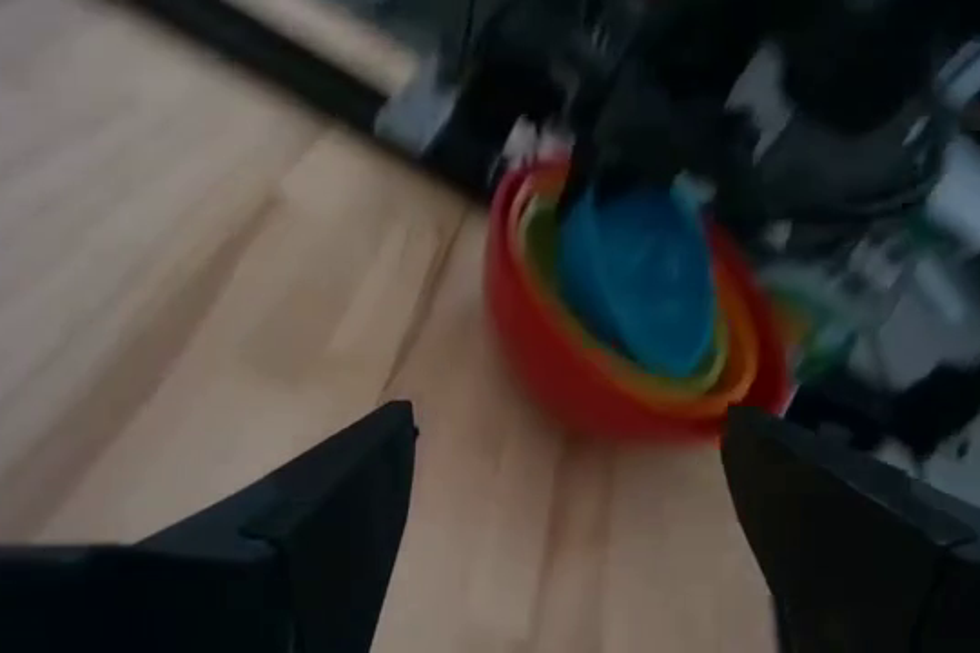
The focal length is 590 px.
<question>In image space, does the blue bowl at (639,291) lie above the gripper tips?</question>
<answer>yes</answer>
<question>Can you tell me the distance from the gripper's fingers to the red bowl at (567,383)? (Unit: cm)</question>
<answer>25.5cm</answer>
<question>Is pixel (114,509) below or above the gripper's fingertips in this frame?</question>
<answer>below</answer>
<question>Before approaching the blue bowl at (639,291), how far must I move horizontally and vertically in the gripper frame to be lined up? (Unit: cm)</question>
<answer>6.2cm right, 5.3cm down</answer>
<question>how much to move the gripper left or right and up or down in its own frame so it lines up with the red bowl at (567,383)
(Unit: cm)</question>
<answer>1.2cm right, 9.9cm down</answer>
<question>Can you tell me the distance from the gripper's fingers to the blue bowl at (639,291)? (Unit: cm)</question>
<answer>29.4cm</answer>
